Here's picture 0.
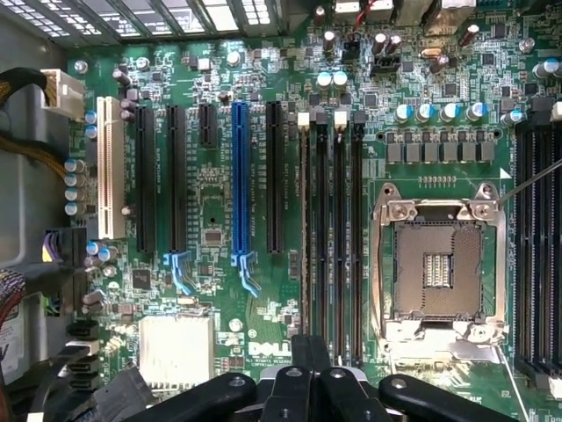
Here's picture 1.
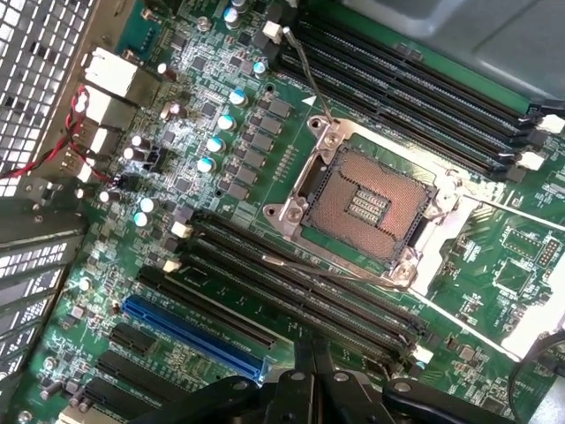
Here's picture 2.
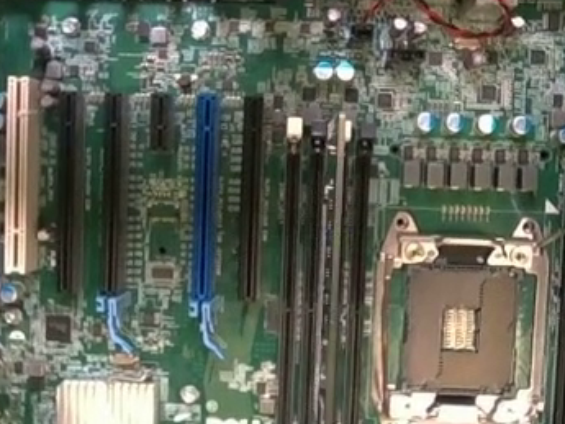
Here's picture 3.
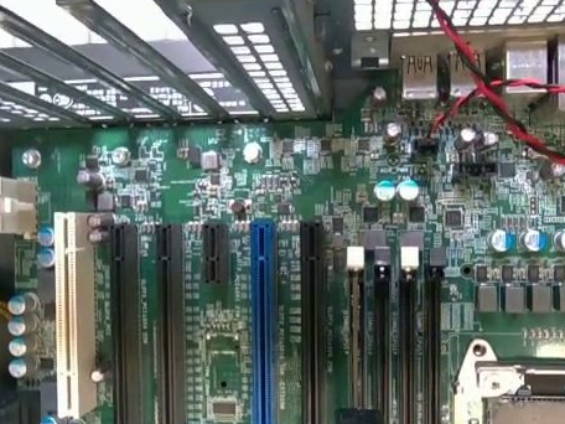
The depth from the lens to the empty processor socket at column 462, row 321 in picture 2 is 29.3 cm.
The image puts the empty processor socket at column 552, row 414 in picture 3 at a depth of 18.4 cm.
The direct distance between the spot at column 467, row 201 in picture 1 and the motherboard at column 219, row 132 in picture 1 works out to 14.1 cm.
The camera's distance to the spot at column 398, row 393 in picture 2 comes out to 29.2 cm.
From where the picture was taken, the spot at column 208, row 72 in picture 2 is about 28.9 cm away.
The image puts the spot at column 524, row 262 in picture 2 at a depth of 28.8 cm.
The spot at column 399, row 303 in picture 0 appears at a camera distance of 20.5 cm.
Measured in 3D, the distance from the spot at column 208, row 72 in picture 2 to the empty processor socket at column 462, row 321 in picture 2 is 16.0 cm.
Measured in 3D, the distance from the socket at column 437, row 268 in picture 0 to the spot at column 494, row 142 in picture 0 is 8.1 cm.
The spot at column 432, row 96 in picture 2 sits 28.9 cm from the camera.
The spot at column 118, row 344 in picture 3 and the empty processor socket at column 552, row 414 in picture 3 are 18.2 cm apart.
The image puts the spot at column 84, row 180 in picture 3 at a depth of 21.1 cm.
